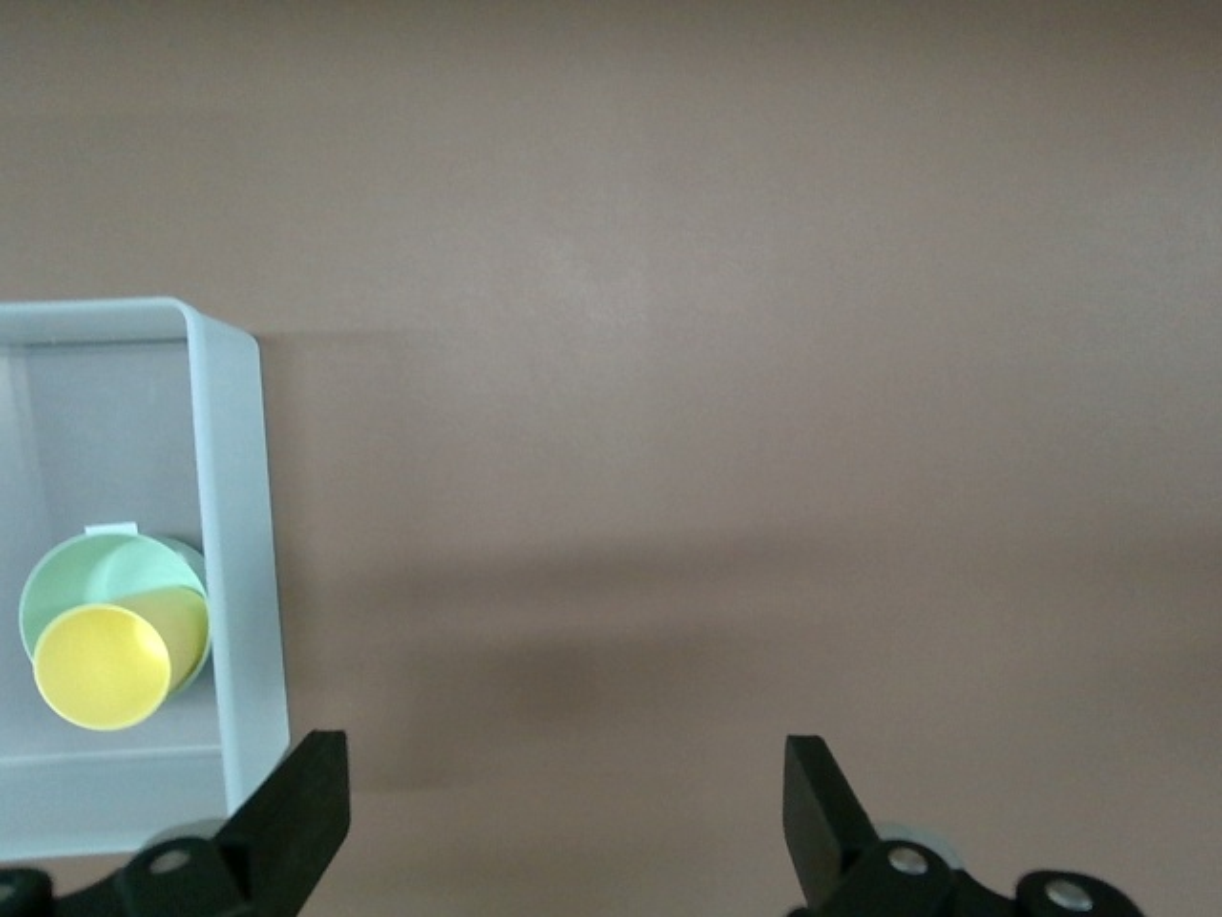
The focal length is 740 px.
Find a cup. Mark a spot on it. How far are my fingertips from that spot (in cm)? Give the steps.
Where the fingertips would meet: pixel (570, 746), depth ≈ 16.4 cm
Cup: pixel (117, 658), depth ≈ 44.2 cm
Forward = object depth - fingertip depth = 44.2 - 16.4 = 27.8 cm
Right of the fingertips ≈ -29.1 cm
Down from the fingertips ≈ 5.3 cm
Total distance = sqrt(forward^2 + right^2 + down^2) = sqrt(27.8^2 + (-29.1)^2 + 5.3^2) = 40.6 cm
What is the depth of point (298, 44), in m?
0.497
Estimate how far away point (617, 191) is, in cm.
51.3
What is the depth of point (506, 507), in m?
0.527
